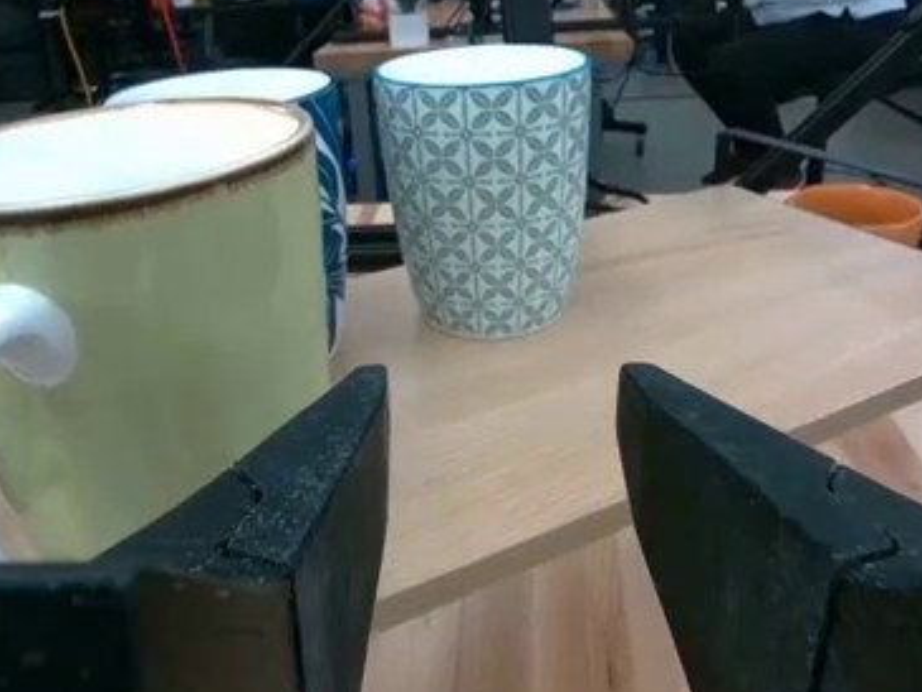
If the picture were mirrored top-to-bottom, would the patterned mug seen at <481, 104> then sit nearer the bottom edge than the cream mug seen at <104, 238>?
yes
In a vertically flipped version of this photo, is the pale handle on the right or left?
left
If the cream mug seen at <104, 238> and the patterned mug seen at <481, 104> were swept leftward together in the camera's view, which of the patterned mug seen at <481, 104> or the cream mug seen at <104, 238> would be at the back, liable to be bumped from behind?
the patterned mug
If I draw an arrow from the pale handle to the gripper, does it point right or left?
right
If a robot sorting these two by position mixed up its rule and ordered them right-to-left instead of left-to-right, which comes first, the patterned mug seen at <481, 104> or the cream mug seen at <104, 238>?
the patterned mug
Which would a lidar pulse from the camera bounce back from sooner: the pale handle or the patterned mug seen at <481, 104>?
the pale handle
